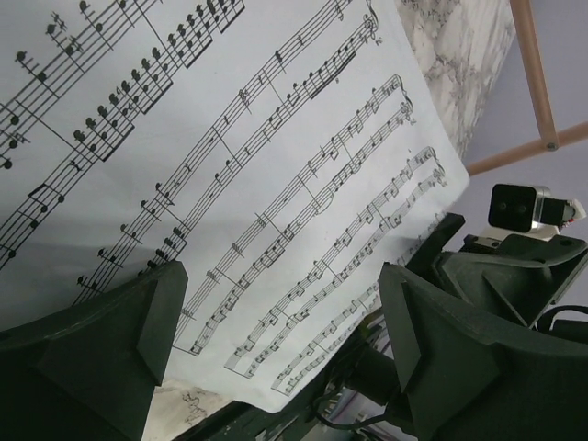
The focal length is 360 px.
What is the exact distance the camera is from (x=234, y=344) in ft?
0.664

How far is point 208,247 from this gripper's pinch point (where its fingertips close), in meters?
0.036

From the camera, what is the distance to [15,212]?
0.311 feet

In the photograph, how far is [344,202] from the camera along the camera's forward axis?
227 millimetres

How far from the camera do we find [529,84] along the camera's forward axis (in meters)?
0.270

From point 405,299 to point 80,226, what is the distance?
0.105 m

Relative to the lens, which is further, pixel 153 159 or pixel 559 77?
pixel 559 77

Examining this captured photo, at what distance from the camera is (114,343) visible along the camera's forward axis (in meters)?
0.092

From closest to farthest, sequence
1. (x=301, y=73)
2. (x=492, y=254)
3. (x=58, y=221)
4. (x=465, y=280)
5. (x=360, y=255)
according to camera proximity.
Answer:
1. (x=58, y=221)
2. (x=301, y=73)
3. (x=465, y=280)
4. (x=360, y=255)
5. (x=492, y=254)

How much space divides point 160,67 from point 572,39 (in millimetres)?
801

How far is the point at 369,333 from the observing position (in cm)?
52.6

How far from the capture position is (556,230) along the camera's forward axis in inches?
12.01

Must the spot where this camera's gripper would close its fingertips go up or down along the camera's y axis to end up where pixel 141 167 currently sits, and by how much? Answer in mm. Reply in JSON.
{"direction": "up", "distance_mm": 38}

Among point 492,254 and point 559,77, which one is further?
point 559,77

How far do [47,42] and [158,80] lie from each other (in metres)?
0.032

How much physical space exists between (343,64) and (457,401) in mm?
160

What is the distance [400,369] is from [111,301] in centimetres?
9.4

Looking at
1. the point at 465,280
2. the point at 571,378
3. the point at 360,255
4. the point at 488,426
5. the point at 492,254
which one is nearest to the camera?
the point at 571,378

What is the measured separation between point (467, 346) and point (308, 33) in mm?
142

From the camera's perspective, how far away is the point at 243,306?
0.642 feet

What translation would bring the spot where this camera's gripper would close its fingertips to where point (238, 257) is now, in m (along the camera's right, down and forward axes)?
(-0.022, -0.003, 0.029)

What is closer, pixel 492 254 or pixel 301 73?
pixel 301 73

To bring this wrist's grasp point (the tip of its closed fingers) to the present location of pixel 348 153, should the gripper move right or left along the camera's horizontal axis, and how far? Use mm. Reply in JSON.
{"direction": "right", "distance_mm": 37}

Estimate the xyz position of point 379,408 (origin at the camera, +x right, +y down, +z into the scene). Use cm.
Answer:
(18.0, 39.8, 77.6)

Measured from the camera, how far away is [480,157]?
69.9 centimetres

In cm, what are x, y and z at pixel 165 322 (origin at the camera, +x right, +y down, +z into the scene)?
(-4.7, 3.5, 12.8)

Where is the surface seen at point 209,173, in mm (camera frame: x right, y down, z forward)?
(-35, -21, 145)
